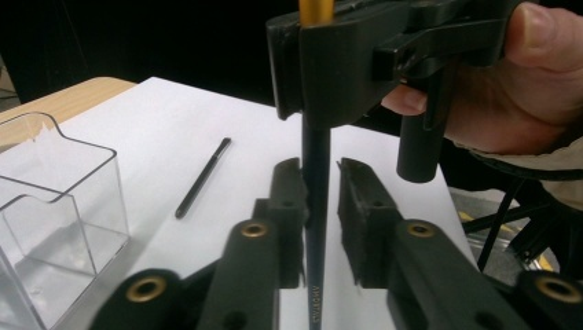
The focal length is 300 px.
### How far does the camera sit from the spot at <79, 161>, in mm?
208 mm.

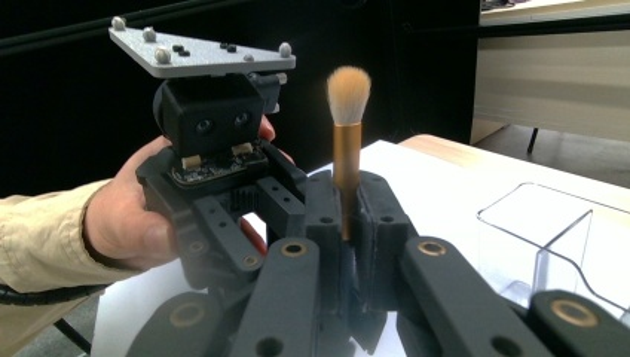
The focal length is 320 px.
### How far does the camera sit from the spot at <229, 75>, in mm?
167 mm.

